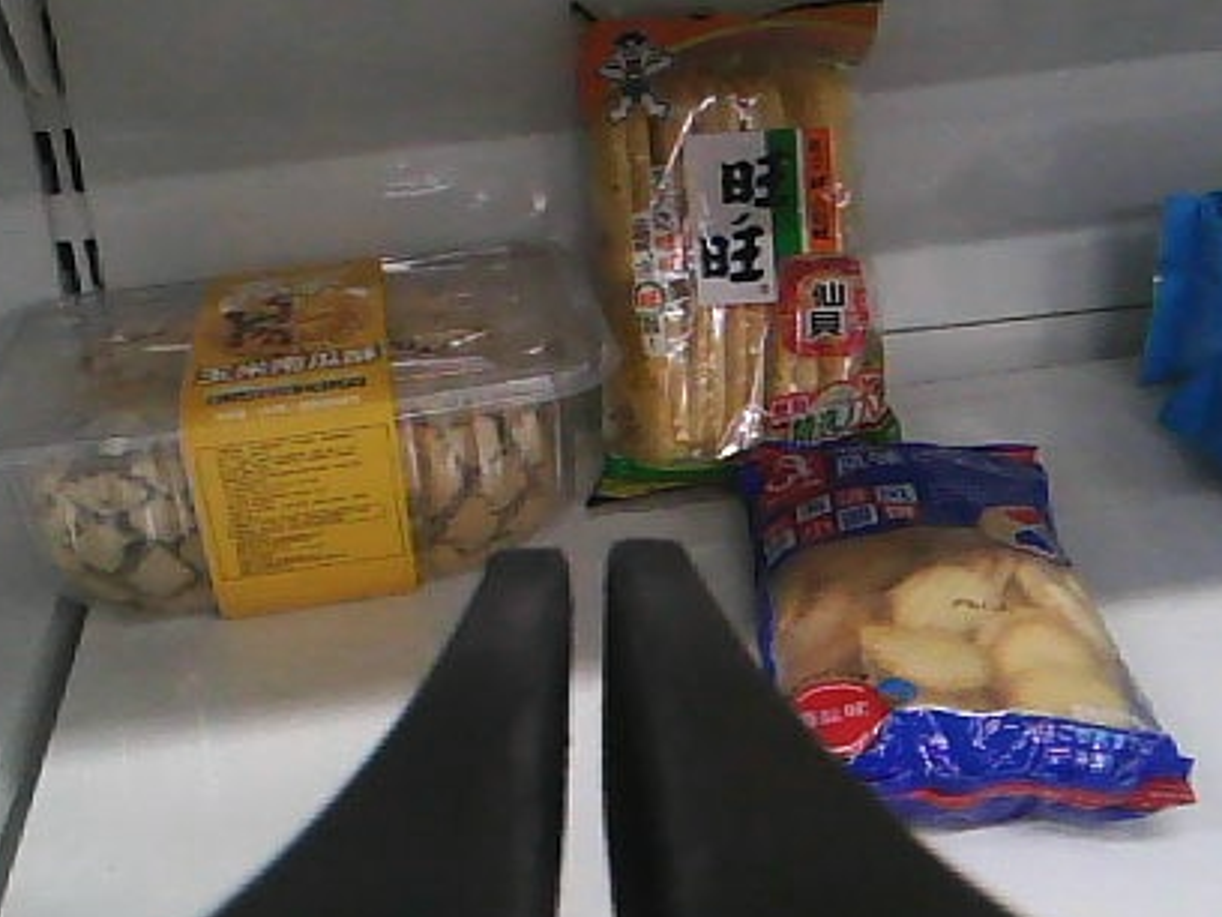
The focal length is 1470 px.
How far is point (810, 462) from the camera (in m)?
0.56
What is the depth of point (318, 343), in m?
0.55
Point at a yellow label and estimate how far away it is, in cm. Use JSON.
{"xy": [289, 415], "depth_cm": 50.5}
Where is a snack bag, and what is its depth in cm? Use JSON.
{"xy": [932, 639], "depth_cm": 44.5}
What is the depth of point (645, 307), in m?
0.60
